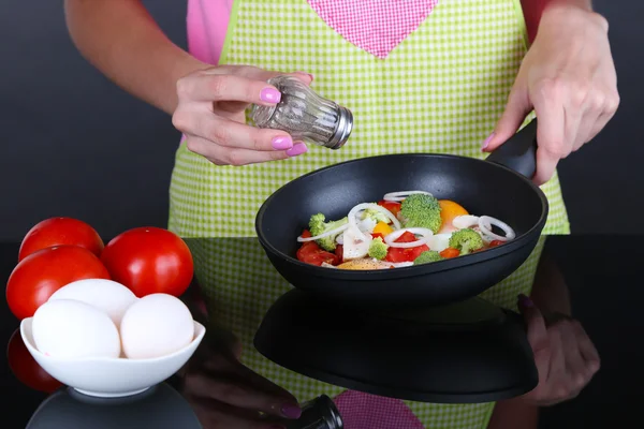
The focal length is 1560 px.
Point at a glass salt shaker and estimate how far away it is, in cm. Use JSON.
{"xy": [305, 115], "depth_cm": 122.1}
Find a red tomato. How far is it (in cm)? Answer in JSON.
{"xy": [48, 276], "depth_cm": 107.9}
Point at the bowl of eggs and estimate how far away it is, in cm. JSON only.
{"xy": [111, 337], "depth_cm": 98.5}
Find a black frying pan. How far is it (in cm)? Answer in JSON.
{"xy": [406, 174], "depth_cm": 129.6}
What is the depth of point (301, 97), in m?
1.217
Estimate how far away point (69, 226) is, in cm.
117.7
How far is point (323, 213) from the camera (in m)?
1.271
